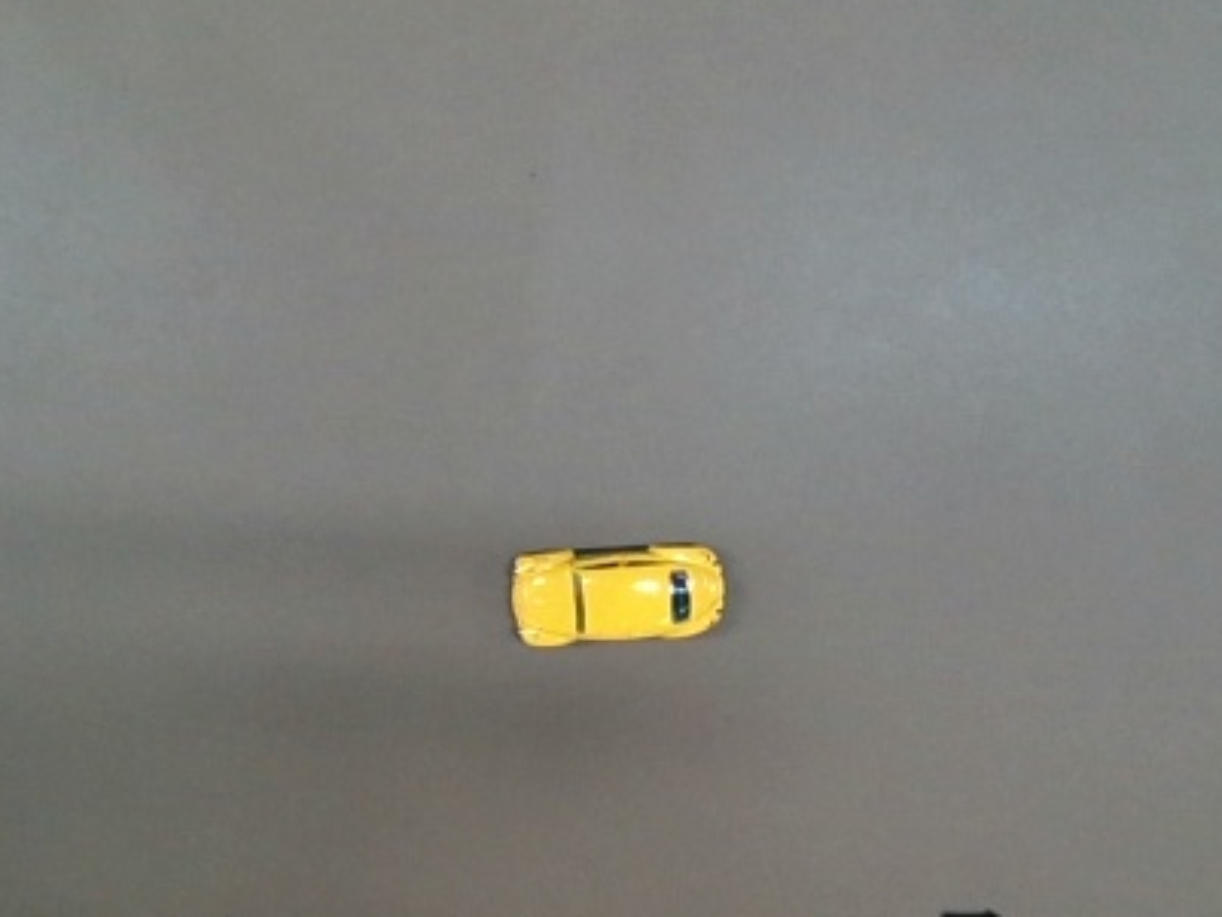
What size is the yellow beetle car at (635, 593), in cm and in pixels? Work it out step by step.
Actual size ≈ 10.3 cm
Edge pixels: (512, 599), (723, 590)
Apparent size = sqrt((723 - 512)^2 + (599 - 590)^2) = 211 px
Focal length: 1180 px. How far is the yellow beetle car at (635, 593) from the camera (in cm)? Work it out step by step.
Distance from the camera = focal length * actual size / apparent size = 1180 * 10.3 / 211 = 57.6 cm
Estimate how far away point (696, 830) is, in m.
0.620
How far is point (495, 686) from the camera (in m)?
0.621
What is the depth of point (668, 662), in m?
0.614
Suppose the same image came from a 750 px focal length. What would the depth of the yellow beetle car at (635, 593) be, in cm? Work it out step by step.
Distance from the camera = focal length * actual size / apparent size = 750 * 10.3 / 211 = 36.6 cm
